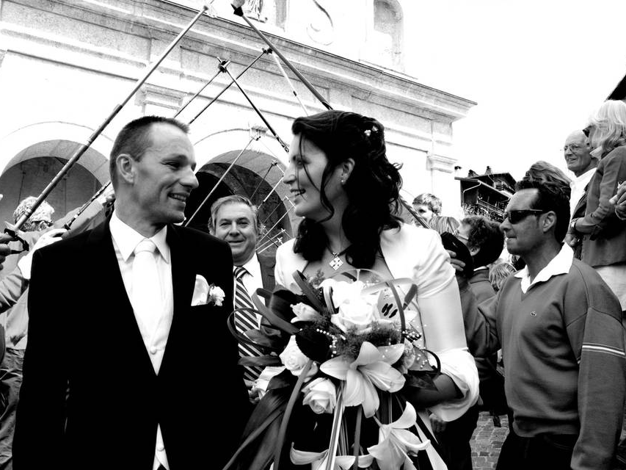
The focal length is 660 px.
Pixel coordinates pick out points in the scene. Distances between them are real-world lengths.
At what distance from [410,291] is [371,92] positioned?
13678mm

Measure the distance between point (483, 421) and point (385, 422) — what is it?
6.25 meters

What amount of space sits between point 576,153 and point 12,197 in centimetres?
1069

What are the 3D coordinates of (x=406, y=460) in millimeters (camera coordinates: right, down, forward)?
(320, 776, 2285)

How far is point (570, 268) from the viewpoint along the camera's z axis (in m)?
3.73

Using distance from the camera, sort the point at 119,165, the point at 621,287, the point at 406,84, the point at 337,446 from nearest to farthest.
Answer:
the point at 337,446 → the point at 119,165 → the point at 621,287 → the point at 406,84

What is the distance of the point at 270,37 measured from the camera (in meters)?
13.5

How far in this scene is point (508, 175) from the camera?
4238 cm

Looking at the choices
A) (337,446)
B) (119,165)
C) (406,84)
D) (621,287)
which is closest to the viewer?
(337,446)

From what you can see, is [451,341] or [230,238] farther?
[230,238]

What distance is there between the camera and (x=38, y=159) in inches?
507

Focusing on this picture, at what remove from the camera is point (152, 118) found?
3.15 m

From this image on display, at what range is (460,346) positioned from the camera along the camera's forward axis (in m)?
2.55

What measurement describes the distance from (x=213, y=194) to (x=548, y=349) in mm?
13042

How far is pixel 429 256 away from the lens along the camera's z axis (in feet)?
8.71

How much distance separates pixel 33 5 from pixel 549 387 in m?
10.8

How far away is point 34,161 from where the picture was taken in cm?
1288

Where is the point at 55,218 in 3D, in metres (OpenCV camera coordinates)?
(-5.22, -0.33, 13.35)

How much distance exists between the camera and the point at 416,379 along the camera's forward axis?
237cm

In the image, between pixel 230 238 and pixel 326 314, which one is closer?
pixel 326 314

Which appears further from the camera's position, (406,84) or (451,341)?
(406,84)

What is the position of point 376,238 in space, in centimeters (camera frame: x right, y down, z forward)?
(27, 1, 276)

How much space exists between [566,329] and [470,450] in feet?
5.38
